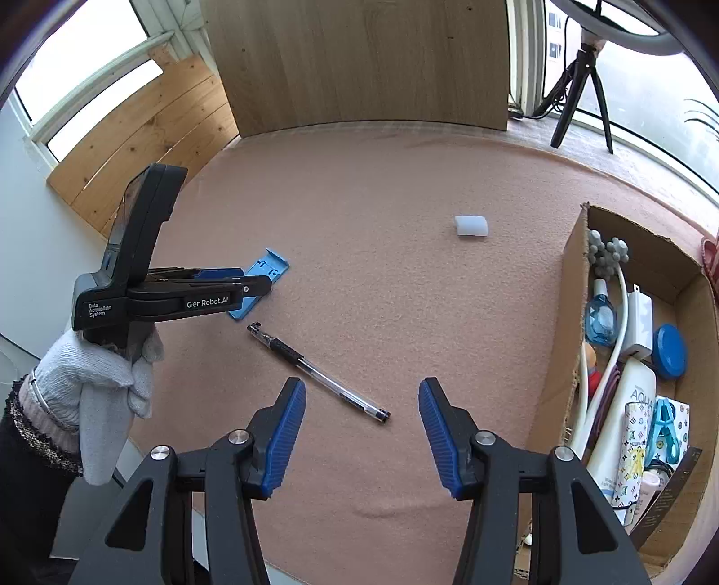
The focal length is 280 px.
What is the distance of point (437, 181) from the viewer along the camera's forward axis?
0.285 meters

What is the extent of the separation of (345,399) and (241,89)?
2.018 ft

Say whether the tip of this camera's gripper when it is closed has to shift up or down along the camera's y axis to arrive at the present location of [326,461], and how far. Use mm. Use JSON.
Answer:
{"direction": "down", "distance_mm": 71}

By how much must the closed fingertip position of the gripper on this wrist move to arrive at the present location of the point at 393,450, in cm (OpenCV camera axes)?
(2.1, 5.9, 4.5)

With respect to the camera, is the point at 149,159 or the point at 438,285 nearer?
the point at 438,285

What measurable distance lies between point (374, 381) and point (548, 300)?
0.525 ft

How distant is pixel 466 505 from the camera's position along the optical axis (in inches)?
5.66

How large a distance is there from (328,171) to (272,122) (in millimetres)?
274

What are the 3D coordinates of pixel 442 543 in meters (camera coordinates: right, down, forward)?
(0.055, 0.157, 0.134)

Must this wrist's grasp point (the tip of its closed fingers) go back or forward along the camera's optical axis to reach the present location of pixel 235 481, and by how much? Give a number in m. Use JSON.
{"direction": "back", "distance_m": 0.073}

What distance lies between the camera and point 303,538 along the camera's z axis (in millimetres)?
152

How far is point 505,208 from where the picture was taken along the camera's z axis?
0.813ft

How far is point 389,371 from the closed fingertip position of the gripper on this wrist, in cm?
7.5

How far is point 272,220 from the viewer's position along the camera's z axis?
0.316m

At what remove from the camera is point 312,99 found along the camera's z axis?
39.3 centimetres

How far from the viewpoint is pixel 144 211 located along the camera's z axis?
0.124 m

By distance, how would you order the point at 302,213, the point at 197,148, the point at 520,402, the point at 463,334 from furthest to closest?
the point at 197,148 → the point at 302,213 → the point at 463,334 → the point at 520,402

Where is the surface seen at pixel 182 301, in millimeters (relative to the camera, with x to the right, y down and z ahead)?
(-115, -7, 152)

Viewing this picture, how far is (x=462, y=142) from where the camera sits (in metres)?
0.309

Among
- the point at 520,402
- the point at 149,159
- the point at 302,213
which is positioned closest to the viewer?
the point at 520,402

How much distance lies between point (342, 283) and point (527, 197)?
226 mm

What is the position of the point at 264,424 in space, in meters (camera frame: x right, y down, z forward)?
(-0.032, 0.037, 0.083)

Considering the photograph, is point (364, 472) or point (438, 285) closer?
point (364, 472)

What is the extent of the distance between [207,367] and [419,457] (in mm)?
208

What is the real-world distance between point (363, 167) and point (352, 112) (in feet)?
0.582

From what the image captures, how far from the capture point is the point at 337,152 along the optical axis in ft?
1.181

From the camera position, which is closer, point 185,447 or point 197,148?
point 185,447
